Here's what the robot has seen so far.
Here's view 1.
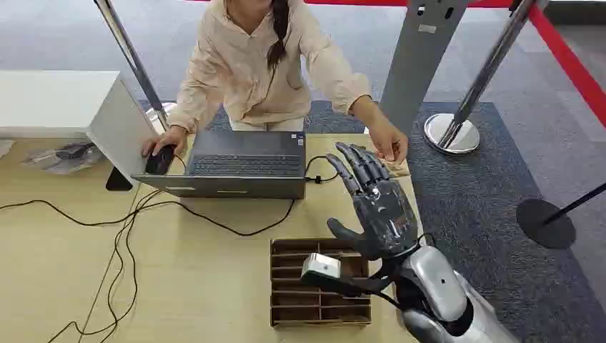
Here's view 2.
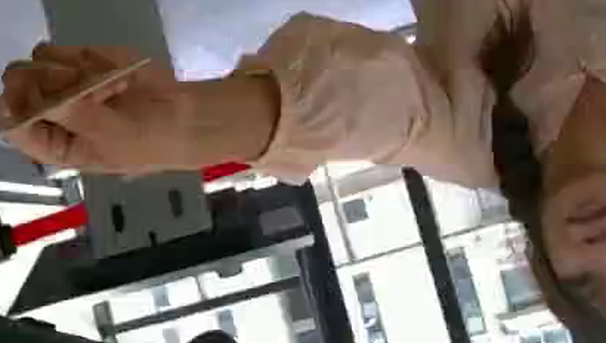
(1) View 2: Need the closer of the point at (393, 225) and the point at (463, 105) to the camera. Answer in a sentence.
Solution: In the comparison between the point at (393, 225) and the point at (463, 105), the closer to the camera is the point at (463, 105).
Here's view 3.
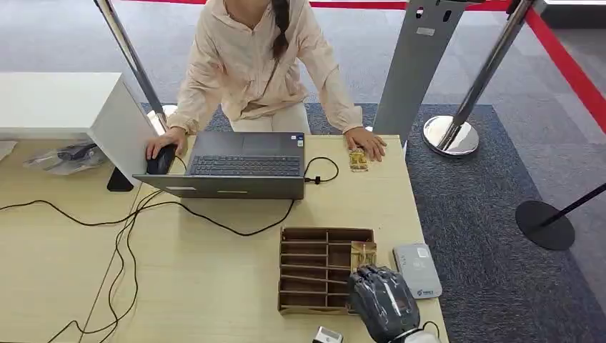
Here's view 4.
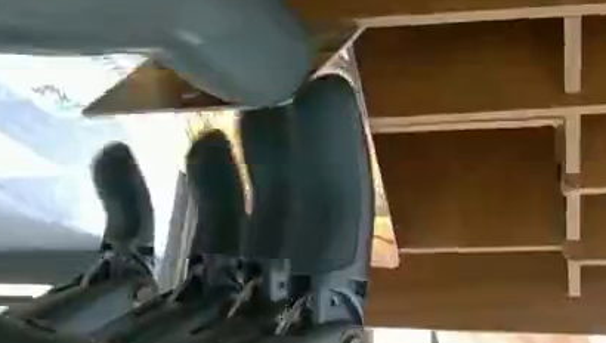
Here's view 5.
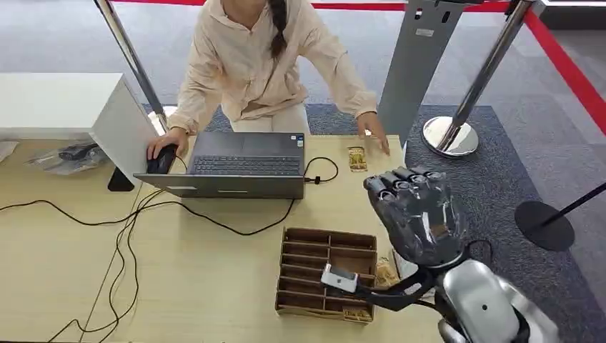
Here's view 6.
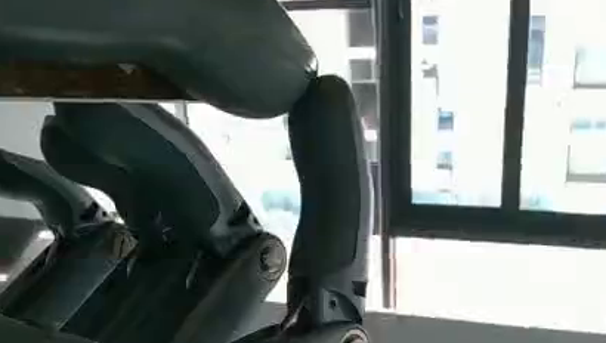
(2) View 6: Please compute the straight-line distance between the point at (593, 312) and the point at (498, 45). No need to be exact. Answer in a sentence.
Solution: Measured point to point, the point at (593, 312) and the point at (498, 45) are 4 feet apart.
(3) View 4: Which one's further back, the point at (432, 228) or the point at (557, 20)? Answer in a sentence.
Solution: Of the point at (432, 228) and the point at (557, 20), the more distant from the viewpoint is the point at (432, 228).
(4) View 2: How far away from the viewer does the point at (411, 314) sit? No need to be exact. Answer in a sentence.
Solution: The point at (411, 314) lies at roughly 10 feet from the camera.
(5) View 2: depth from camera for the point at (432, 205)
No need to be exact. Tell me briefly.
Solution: The camera depth at the point at (432, 205) is 10 feet.
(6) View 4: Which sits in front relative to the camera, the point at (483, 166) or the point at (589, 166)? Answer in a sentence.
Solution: Of the point at (483, 166) and the point at (589, 166), nearest the camera position is the point at (589, 166).
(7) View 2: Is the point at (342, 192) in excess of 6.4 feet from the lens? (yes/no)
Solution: yes
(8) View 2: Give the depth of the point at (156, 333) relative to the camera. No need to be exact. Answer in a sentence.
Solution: The z-distance from the camera to the point at (156, 333) is 11 feet.
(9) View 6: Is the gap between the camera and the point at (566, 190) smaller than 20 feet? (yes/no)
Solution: yes
